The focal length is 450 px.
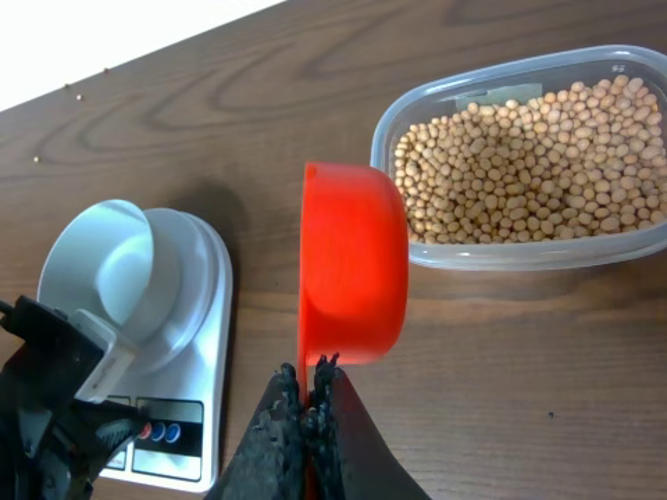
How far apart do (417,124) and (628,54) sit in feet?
0.366

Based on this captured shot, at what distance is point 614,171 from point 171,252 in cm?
28.9

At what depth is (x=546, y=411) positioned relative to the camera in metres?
0.266

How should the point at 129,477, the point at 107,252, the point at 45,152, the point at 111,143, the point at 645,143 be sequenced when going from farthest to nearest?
the point at 45,152
the point at 111,143
the point at 107,252
the point at 129,477
the point at 645,143

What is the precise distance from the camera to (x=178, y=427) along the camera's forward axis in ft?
1.071

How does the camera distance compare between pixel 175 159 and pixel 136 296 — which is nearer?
pixel 136 296

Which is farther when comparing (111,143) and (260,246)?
(111,143)

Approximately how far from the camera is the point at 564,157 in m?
0.264

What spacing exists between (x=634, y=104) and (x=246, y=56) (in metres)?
0.354

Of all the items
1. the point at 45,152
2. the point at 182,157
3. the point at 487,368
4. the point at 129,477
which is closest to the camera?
the point at 487,368

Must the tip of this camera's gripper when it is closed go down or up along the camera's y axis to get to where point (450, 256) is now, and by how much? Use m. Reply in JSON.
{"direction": "up", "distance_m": 0.031}

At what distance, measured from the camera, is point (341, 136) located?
1.262 feet

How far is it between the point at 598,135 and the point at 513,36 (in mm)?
142

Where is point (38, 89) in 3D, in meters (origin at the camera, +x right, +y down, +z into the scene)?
(-0.417, -0.227, 0.599)

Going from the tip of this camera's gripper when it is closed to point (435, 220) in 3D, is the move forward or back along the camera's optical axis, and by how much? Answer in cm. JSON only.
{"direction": "forward", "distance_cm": 17.7}

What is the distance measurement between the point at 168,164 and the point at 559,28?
0.363 m

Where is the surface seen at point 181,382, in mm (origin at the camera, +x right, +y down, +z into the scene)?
(-116, 101, 335)

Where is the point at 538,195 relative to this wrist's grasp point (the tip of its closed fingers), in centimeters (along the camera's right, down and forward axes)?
(12.0, -6.5, 16.2)

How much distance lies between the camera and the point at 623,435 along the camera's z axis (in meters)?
0.250

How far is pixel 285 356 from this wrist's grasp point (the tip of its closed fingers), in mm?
247

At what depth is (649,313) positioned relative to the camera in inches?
10.41

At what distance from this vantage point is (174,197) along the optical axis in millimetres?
437

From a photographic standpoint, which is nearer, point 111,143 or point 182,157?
point 182,157

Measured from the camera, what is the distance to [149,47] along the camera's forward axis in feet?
1.737

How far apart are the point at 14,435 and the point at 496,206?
30.1 cm

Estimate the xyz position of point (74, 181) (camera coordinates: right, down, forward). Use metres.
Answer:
(-0.308, -0.082, 0.510)

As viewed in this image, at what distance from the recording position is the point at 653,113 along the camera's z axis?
0.795ft
